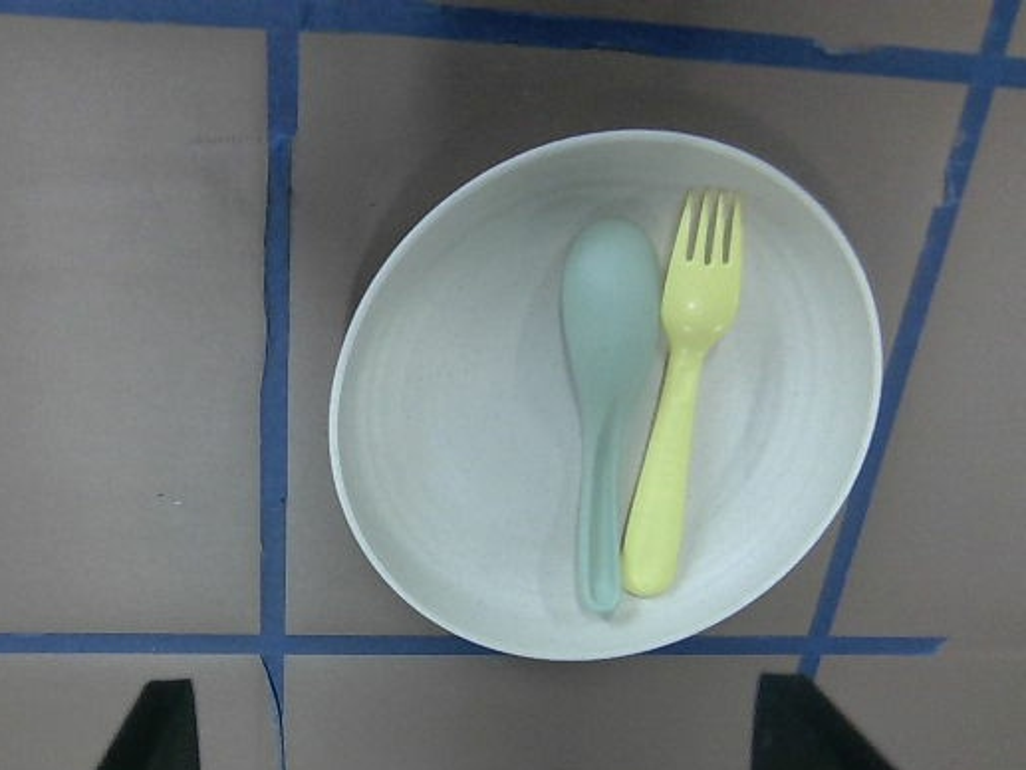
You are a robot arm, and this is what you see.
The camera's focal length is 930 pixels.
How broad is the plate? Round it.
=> About 20 cm across.
